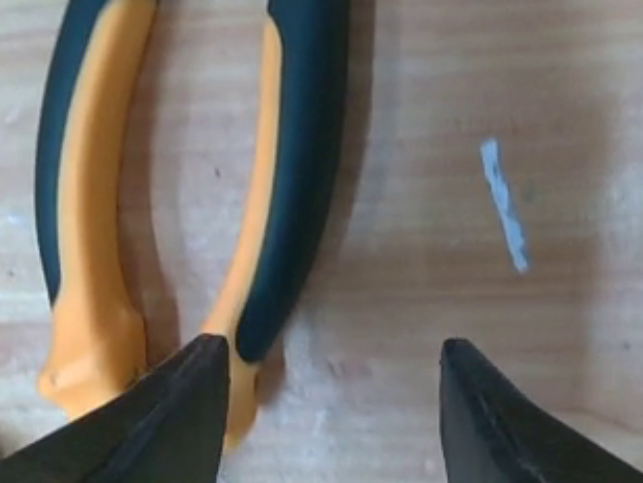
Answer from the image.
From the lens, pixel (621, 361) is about 155 mm away.
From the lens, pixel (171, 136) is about 170 mm away.
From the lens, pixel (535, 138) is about 150 mm away.
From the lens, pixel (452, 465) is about 124 mm away.
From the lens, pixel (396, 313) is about 165 mm away.
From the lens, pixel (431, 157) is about 156 mm away.
